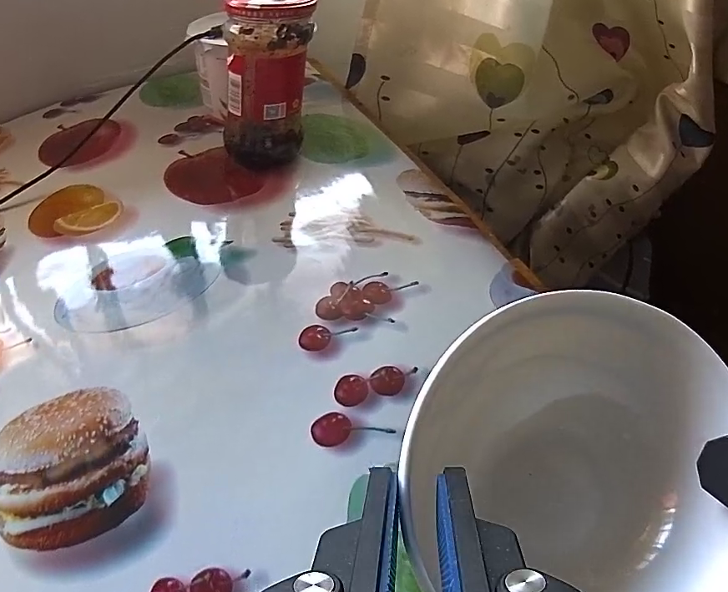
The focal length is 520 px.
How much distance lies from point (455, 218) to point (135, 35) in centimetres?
39.3

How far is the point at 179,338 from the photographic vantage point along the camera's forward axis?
27.6 centimetres

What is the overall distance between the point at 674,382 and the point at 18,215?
0.43 m

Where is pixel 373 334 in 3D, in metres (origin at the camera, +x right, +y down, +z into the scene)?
(0.005, 0.022, 0.292)

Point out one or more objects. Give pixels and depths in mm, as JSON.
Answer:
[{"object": "white bowl", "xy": [573, 462], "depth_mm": 148}, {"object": "tabletop", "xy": [215, 412], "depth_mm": 247}, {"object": "red-lidded jar", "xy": [265, 78], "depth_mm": 339}]

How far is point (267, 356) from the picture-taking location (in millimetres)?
274

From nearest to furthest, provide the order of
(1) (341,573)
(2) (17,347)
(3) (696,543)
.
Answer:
(1) (341,573) → (3) (696,543) → (2) (17,347)

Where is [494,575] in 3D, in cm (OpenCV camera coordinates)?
(2.1, 4.7, 7.5)

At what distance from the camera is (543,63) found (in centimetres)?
46.3

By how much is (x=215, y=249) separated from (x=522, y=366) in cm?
23.8

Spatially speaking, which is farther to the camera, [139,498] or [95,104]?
[95,104]

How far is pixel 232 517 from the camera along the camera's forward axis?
0.21 m

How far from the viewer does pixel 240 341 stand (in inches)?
10.98

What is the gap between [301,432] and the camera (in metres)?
0.24

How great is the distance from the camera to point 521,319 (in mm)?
137

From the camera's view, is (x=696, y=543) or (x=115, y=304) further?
(x=115, y=304)

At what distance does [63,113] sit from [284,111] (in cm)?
26.9

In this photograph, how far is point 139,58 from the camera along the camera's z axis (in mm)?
478
